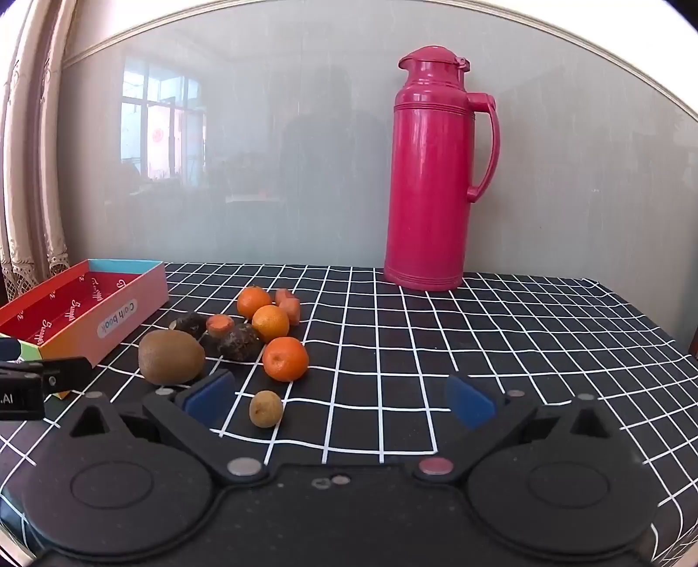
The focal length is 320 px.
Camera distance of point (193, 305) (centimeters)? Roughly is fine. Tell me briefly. It's 42 cm away.
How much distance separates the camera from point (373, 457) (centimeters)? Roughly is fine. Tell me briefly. Somewhere near 21 cm.
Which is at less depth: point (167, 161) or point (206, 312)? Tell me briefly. That would be point (206, 312).
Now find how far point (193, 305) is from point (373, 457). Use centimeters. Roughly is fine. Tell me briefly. It comes to 32 cm.
